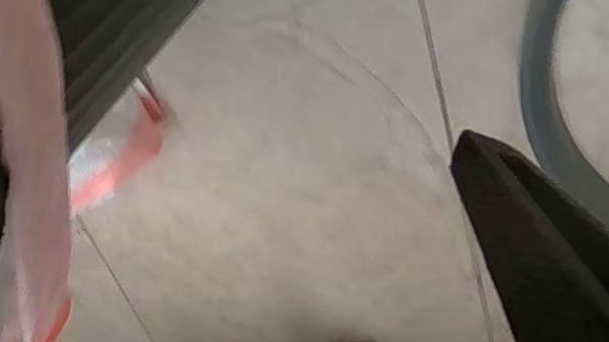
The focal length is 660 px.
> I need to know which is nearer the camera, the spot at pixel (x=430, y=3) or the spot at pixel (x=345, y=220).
The spot at pixel (x=430, y=3).
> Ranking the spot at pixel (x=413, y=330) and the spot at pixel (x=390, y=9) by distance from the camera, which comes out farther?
Looks like the spot at pixel (x=413, y=330).
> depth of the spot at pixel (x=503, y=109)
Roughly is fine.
Looks like 36 cm.
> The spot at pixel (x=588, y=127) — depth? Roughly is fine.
35 cm or so.
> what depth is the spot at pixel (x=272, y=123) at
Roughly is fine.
Somewhere near 41 cm.
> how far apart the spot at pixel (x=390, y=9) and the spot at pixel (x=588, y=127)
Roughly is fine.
I get 11 cm.
